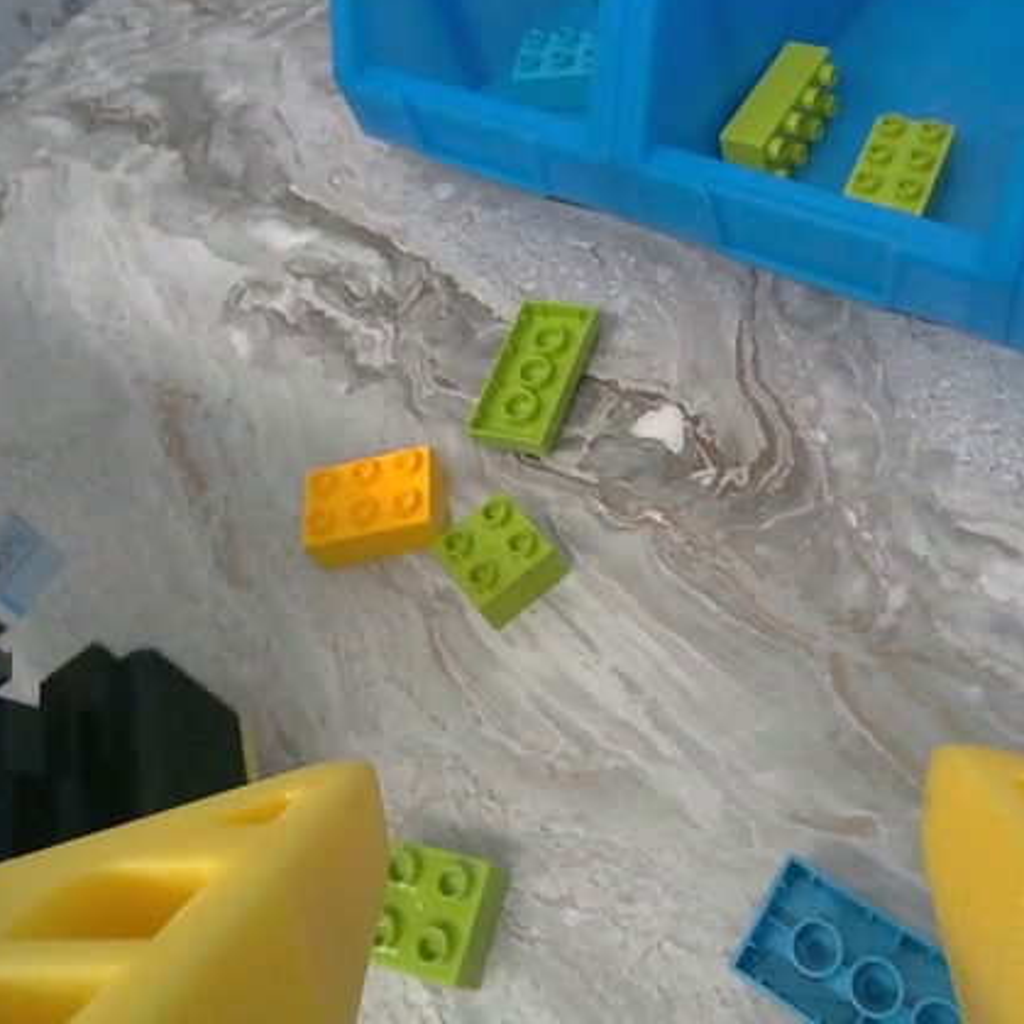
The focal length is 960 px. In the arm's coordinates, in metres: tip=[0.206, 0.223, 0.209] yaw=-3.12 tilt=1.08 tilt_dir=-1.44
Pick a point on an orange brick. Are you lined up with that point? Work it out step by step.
Orange brick: pixel (375, 509)
Spot straight below the gripper: (798, 989)
Gap right in the picture ≈ -0.130 m
Gap up in the picture ≈ 0.149 m
Picture right, in the arm's axes = (cos(yaw), sin(yaw)) = (cos(-3.12), sin(-3.12)) = (-1.000, -0.022)
Picture up, in the arm's axes = (-sin(yaw), cos(yaw)) = (0.022, -1.000)
Move = gap right * picture right + gap up * picture up = -0.130 * (-1.000, -0.022) + 0.149 * (0.022, -1.000) = (0.133, -0.146) m
New position = tip + move = (0.206, 0.223) + (0.133, -0.146) = (0.339, 0.077) m
Length of the move = sqrt(0.133^2 + (-0.146)^2) = 0.197 m
Lined up (within 0.02 m)? 0.197 >= 0.02, so no
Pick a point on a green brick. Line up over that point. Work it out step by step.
Green brick: pixel (446, 895)
Spot straight below the gripper: (798, 989)
Gap right in the picture ≈ -0.092 m
Gap up in the picture ≈ 0.025 m
Picture right, in the arm's axes = (cos(yaw), sin(yaw)) = (cos(-3.12), sin(-3.12)) = (-1.000, -0.022)
Picture up, in the arm's axes = (-sin(yaw), cos(yaw)) = (0.022, -1.000)
Move = gap right * picture right + gap up * picture up = -0.092 * (-1.000, -0.022) + 0.025 * (0.022, -1.000) = (0.093, -0.023) m
New position = tip + move = (0.206, 0.223) + (0.093, -0.023) = (0.299, 0.200) m
Length of the move = sqrt(0.093^2 + (-0.023)^2) = 0.096 m
Lined up to begin with (within 0.02 m)? 0.096 >= 0.02, so no
